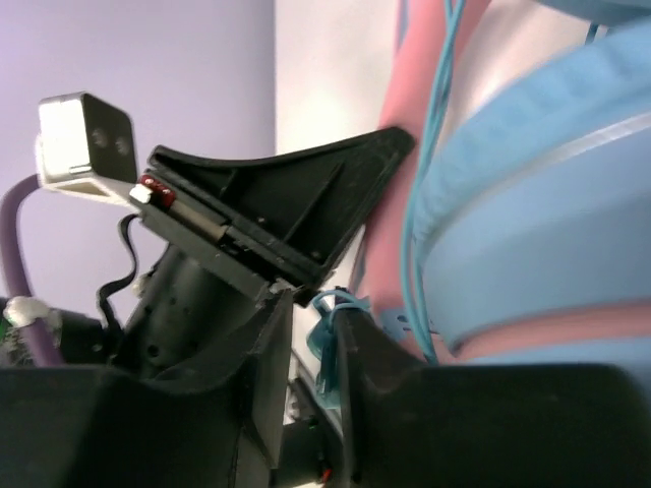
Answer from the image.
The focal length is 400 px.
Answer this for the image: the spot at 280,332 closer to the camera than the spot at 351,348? no
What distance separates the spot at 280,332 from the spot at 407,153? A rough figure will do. approximately 0.11 m
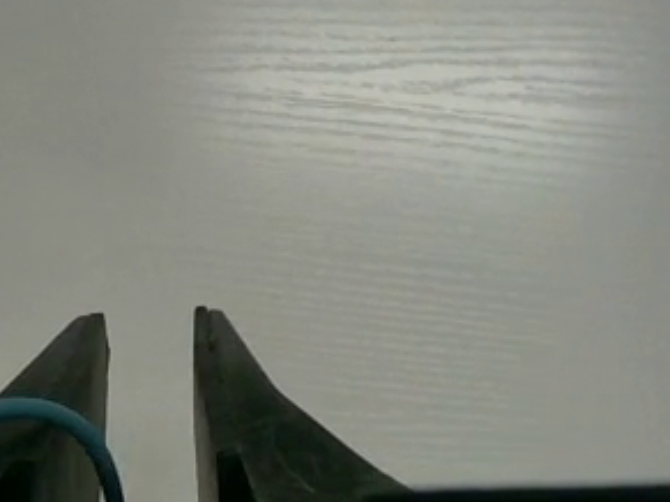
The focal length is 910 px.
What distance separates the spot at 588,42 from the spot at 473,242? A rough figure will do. approximately 0.08 m
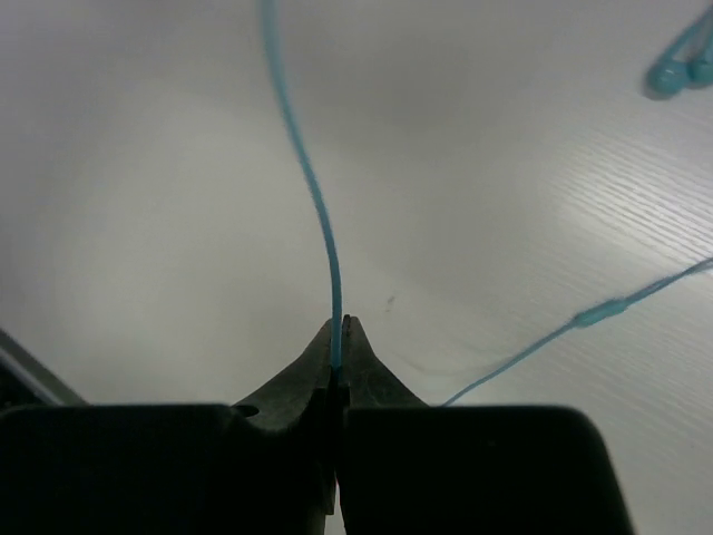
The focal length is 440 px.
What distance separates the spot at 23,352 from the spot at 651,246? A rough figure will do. approximately 0.44 m
